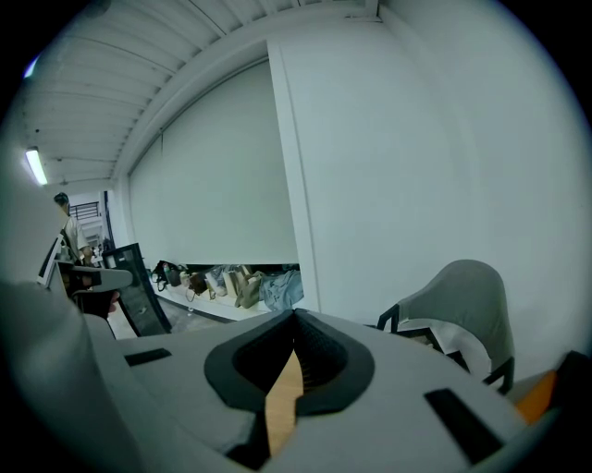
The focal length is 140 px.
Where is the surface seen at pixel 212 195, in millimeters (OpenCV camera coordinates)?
(-798, -416, 1201)

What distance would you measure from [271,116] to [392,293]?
5.165 ft

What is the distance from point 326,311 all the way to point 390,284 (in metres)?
0.470

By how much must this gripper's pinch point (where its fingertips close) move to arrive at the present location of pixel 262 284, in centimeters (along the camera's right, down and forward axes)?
(-26.9, 32.1, 100.6)

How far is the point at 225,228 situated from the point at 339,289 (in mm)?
1102

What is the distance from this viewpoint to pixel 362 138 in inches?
25.12

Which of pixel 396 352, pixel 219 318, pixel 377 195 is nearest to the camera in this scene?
pixel 396 352

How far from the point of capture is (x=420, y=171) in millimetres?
586

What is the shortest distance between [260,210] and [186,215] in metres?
1.000

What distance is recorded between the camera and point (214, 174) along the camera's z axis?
114.9 cm

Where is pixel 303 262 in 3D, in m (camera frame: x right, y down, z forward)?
(0.051, 0.153, 0.880)

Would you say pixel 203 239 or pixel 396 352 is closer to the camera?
pixel 396 352

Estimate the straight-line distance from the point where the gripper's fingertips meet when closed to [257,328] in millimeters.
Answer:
35

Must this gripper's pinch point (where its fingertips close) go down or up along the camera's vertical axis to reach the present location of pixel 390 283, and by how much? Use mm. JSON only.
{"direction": "down", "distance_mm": 226}

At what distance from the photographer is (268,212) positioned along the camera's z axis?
108.9cm

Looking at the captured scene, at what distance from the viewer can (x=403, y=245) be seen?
2.298 ft

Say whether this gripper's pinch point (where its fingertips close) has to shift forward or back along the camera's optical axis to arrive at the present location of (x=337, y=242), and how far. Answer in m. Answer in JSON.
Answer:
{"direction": "forward", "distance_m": 0.700}

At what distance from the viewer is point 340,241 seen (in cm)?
79.8

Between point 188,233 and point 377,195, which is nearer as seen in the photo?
point 377,195

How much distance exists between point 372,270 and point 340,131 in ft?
2.729

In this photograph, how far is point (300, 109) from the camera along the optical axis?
0.682 m

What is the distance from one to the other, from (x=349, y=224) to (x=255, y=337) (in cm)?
78.4

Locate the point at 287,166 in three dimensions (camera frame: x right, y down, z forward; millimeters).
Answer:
(-51, -428, 780)

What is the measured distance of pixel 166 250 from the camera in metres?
1.671

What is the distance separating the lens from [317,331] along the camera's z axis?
0.242 ft

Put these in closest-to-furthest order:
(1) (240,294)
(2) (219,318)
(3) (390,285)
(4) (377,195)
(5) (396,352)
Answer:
(5) (396,352) → (4) (377,195) → (3) (390,285) → (1) (240,294) → (2) (219,318)

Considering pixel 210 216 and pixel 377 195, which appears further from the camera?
pixel 210 216
